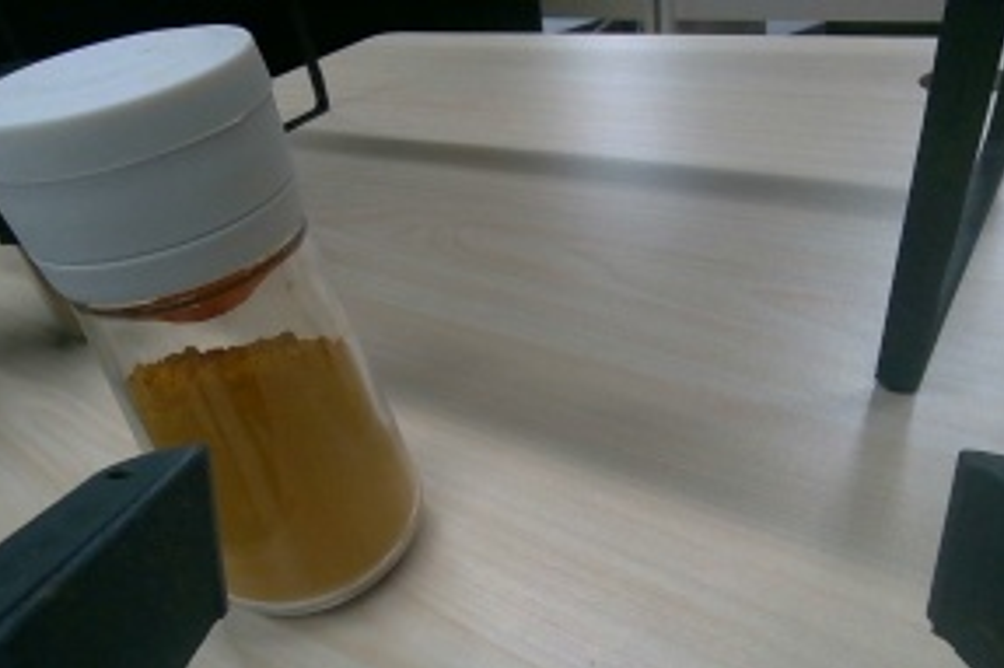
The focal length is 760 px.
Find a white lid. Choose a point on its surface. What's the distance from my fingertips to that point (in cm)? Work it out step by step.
Where the fingertips would meet: pixel (562, 478), depth ≈ 11.2 cm
White lid: pixel (120, 141), depth ≈ 10.9 cm
Forward = object depth - fingertip depth = 10.9 - 11.2 = -0.3 cm
Right of the fingertips ≈ -6.4 cm
Down from the fingertips ≈ -4.9 cm
Straight-line distance = √(forward² + right² + down²) = √((-0.3)² + (-6.4)² + (-4.9)²) = 8.1 cm
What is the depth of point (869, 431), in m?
0.200
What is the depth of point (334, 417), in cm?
15.5
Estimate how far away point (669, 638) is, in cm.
16.2
